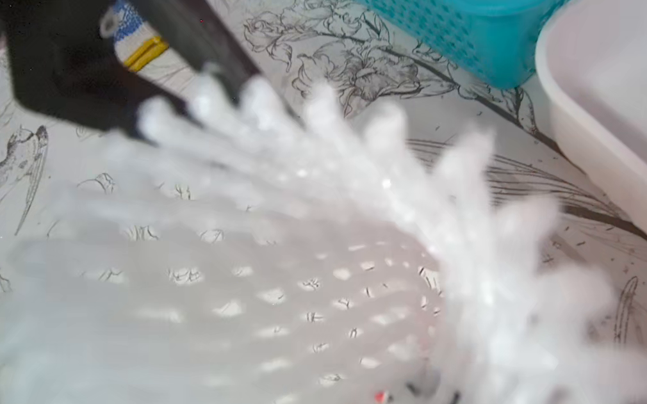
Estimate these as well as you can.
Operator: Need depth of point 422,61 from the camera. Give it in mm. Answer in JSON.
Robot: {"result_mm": 320}
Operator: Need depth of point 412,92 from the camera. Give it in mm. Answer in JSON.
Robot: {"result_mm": 310}
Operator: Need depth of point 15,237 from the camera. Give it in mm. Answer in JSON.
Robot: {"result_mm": 394}
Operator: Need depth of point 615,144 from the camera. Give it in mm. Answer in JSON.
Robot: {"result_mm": 166}
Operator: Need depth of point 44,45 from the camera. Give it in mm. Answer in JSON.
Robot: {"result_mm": 118}
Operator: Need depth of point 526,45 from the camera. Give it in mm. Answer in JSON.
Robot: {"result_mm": 226}
